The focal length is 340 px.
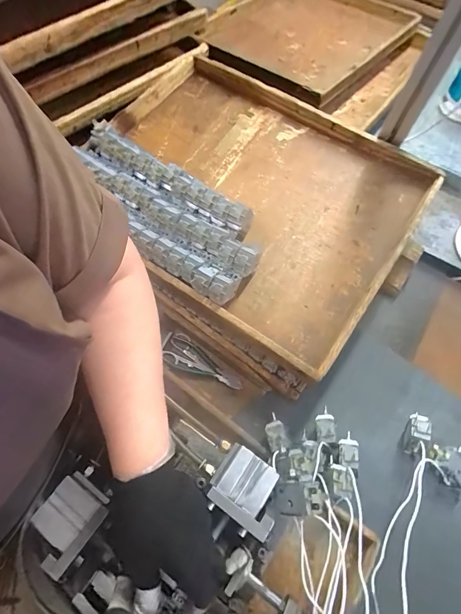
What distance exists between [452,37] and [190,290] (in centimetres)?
47.0

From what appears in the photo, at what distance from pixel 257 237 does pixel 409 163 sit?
0.929 feet

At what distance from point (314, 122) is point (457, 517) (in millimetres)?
635

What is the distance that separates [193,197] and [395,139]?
344 millimetres

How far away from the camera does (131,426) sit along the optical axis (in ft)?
0.998

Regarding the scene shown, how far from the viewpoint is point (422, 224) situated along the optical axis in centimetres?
72.9

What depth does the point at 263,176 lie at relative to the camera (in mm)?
568

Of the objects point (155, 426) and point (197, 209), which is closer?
point (155, 426)

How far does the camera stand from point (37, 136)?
0.212 meters

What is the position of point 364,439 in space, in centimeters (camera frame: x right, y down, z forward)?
(18.8, 18.6, 47.9)

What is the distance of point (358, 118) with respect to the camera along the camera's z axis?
793 millimetres

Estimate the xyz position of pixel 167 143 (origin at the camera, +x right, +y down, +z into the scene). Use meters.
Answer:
(-0.109, -0.283, 0.592)

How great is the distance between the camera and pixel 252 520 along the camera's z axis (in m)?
0.338

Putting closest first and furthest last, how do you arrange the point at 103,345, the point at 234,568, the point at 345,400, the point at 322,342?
1. the point at 103,345
2. the point at 234,568
3. the point at 322,342
4. the point at 345,400

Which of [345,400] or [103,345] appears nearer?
[103,345]

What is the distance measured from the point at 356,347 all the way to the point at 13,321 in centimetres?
48.7

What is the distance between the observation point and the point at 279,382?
483mm

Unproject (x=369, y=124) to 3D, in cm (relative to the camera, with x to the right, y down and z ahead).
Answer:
(32.0, -41.9, 78.4)

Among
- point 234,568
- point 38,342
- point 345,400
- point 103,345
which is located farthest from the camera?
point 345,400

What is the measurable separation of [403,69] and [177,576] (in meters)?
1.150

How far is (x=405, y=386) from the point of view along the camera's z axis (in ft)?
1.758

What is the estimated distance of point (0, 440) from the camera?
216 mm
